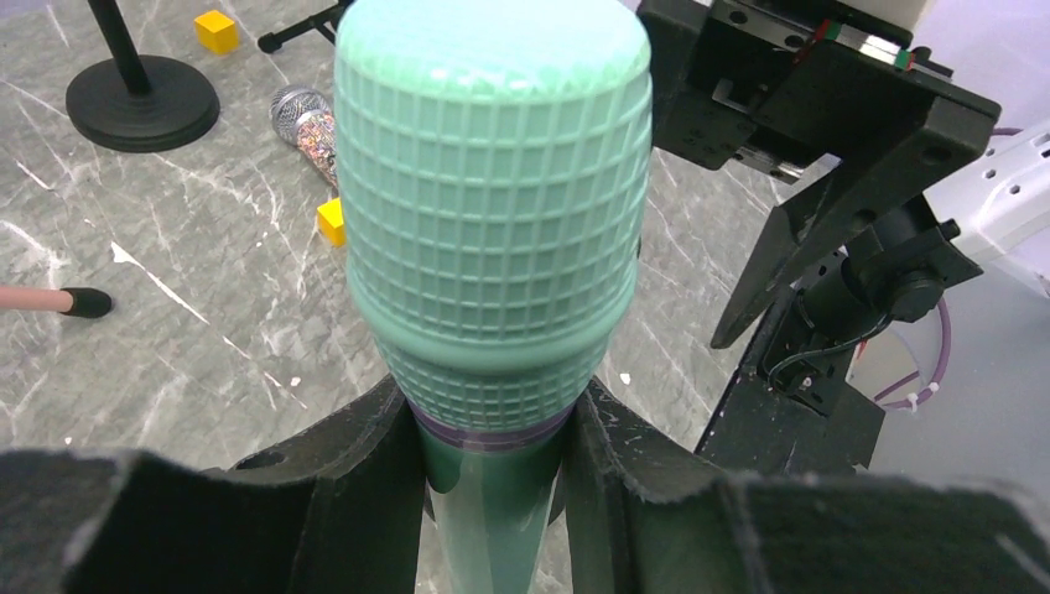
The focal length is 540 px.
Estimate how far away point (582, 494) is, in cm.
9.2
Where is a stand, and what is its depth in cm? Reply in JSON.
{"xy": [140, 99], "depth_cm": 44.1}
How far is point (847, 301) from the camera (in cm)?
44.4
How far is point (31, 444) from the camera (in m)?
0.310
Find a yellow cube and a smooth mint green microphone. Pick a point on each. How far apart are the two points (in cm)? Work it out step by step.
Yellow cube: pixel (217, 27), depth ≈ 50.0 cm
Smooth mint green microphone: pixel (493, 89), depth ≈ 5.2 cm
Offset in the image plane ≈ 37.3 cm
Depth offset = 50.0 − 5.2 = 44.8 cm
Distance = √(offset in the image plane² + depth offset²) = √(37.3² + 44.8²) = 58.3 cm
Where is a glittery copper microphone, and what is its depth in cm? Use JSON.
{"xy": [300, 111], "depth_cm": 44.0}
